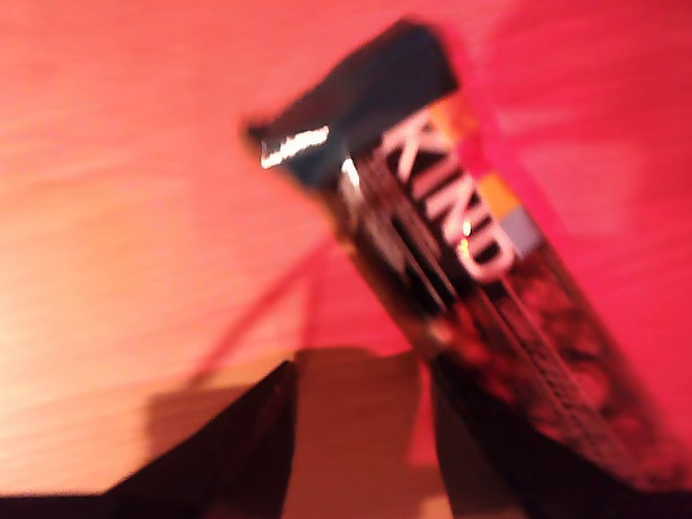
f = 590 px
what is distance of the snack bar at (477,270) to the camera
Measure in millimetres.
approximately 126 mm
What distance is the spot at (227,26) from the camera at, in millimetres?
approximately 139 mm
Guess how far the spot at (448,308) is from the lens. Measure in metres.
approximately 0.130 m
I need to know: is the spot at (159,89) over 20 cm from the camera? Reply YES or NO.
NO
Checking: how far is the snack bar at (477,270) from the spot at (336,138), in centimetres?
approximately 4.1 cm
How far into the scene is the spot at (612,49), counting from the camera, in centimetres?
approximately 14.8 cm
